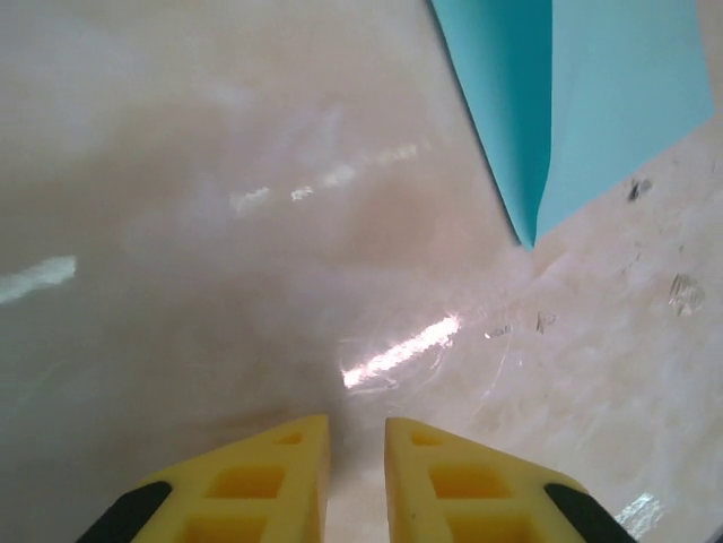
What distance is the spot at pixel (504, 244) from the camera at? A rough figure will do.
Somewhere near 12 centimetres.
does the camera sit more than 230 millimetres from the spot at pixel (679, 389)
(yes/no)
no
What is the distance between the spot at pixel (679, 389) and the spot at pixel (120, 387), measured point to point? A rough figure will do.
Around 18 centimetres.
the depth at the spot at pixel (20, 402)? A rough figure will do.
Depth: 8 centimetres.
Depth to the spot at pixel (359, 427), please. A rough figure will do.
11 centimetres, roughly.
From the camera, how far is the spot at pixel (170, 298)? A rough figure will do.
The depth is 9 centimetres.
